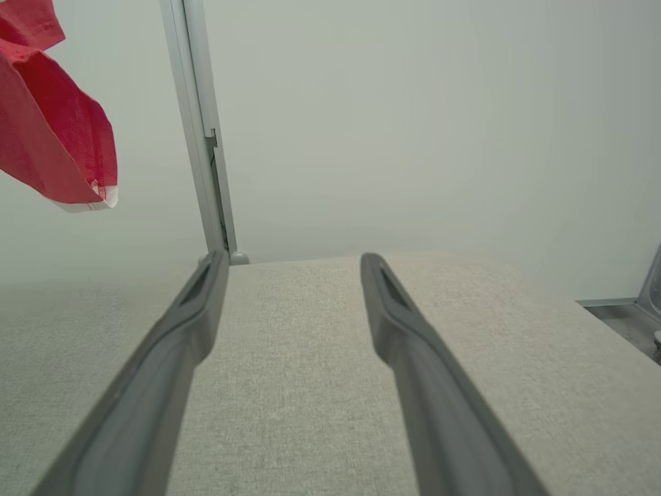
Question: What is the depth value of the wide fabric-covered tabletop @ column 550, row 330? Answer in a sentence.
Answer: The range from the camera to the wide fabric-covered tabletop @ column 550, row 330 is 0.313 m.

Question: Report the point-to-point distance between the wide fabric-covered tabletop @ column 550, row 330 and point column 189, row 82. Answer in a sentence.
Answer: A string stretched from the wide fabric-covered tabletop @ column 550, row 330 to point column 189, row 82 would measure 0.628 m.

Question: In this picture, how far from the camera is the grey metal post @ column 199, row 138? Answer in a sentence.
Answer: The grey metal post @ column 199, row 138 lies at roughly 0.609 m from the camera.

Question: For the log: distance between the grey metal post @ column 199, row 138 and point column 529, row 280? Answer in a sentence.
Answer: The actual distance between the grey metal post @ column 199, row 138 and point column 529, row 280 is close to 0.568 m.

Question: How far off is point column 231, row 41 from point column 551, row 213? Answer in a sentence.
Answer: As the crow flies, point column 551, row 213 to point column 231, row 41 is 0.712 m.

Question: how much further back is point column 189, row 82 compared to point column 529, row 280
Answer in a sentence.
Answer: Along the optical axis, point column 189, row 82 is offset behind point column 529, row 280 by 0.172 m.

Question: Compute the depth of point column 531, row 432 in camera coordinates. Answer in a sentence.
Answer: The camera sees point column 531, row 432 at a depth of 0.220 m.

